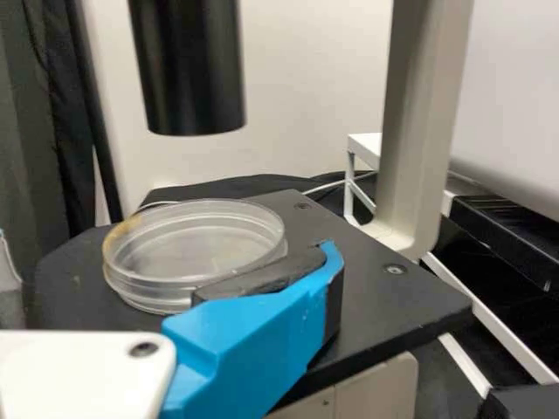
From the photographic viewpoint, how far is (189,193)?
0.949m

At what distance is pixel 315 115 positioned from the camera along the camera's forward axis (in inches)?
38.60

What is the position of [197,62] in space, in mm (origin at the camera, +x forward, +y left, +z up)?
(151, 30, 55)

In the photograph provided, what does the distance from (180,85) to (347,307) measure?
119mm

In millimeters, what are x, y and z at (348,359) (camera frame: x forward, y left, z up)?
(152, -28, -59)

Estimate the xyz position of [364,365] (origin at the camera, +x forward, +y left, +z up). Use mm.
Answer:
(157, -35, -63)

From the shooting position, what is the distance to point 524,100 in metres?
0.279

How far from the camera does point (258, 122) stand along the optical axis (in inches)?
37.98

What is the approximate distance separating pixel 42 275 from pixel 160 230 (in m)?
0.066

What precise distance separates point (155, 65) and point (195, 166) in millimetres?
842

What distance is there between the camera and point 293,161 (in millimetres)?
1017

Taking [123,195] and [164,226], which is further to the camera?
[123,195]

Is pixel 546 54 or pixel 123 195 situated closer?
pixel 546 54

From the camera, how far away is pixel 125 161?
3.104 ft

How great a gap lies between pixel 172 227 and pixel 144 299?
2.13 inches

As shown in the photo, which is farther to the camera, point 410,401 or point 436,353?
point 436,353

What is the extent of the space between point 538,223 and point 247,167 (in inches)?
29.71

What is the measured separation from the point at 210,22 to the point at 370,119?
0.911m

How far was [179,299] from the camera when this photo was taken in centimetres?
16.9

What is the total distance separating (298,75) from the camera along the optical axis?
0.936 metres

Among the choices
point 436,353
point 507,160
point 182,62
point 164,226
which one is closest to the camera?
point 182,62

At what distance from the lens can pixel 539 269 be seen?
0.271 metres

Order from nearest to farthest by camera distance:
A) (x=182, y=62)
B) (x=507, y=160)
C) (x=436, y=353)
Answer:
(x=182, y=62) < (x=507, y=160) < (x=436, y=353)
